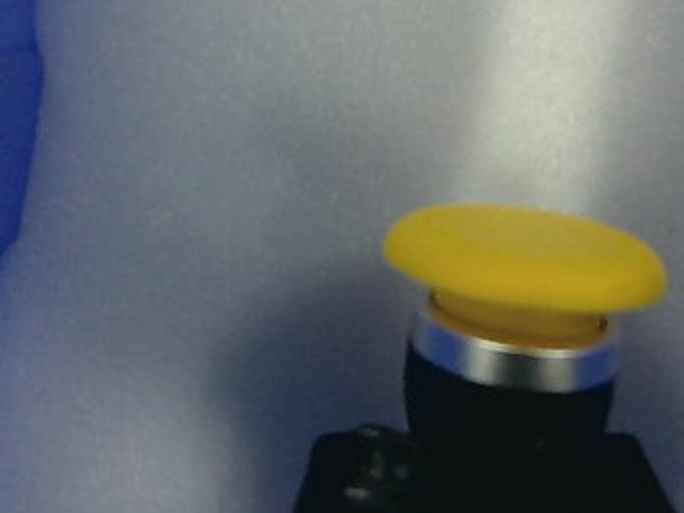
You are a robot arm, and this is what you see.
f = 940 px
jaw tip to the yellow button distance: 51 millimetres
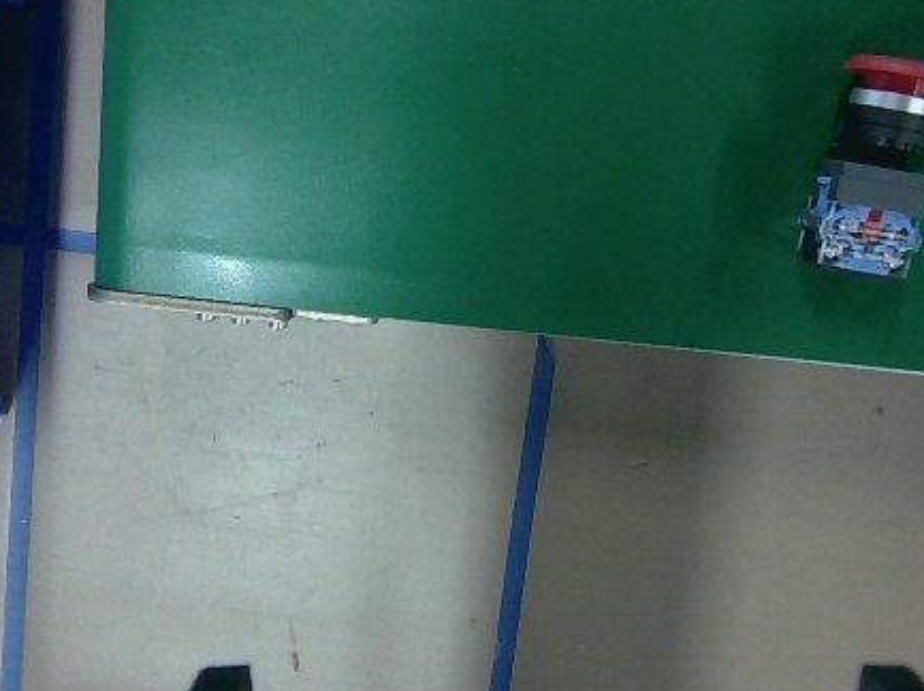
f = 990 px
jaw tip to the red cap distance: 285 millimetres
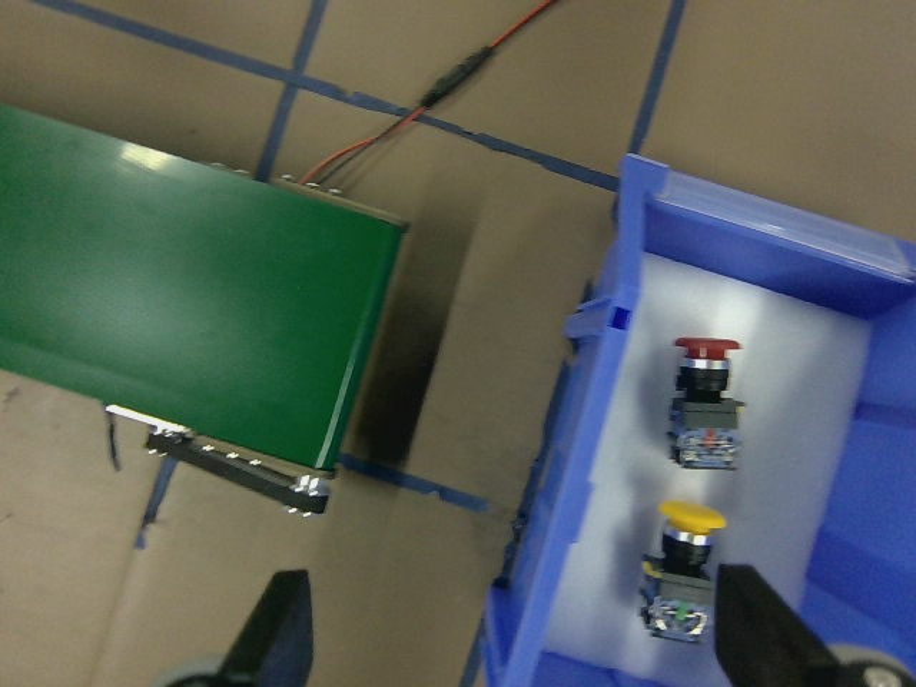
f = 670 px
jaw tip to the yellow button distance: 264 millimetres
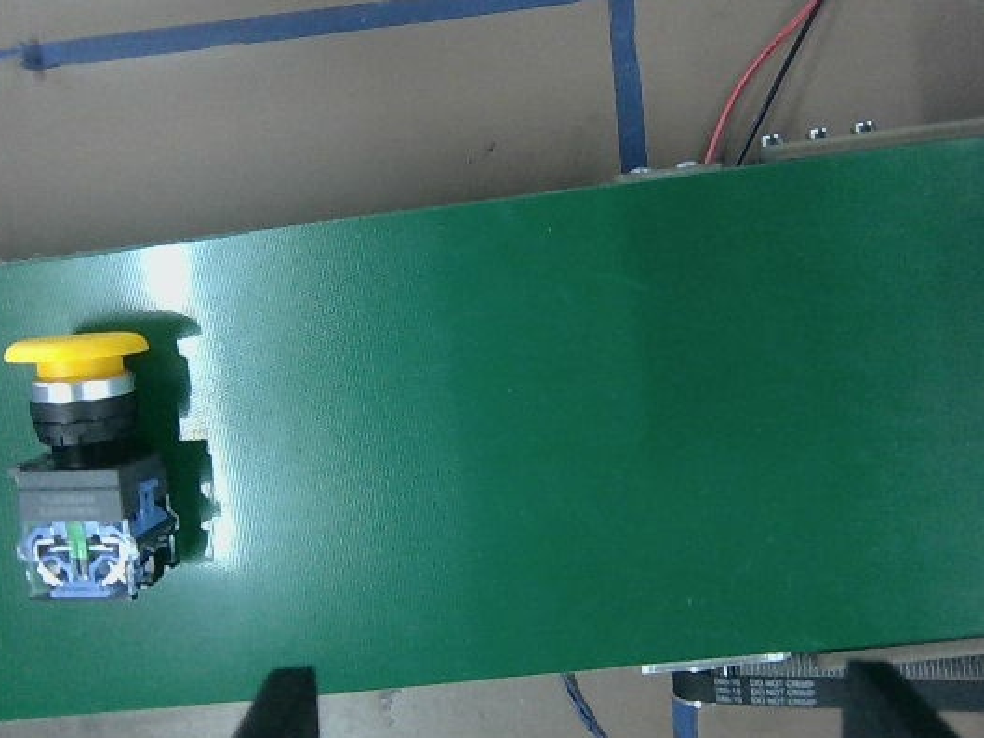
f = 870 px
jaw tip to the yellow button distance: 187 millimetres
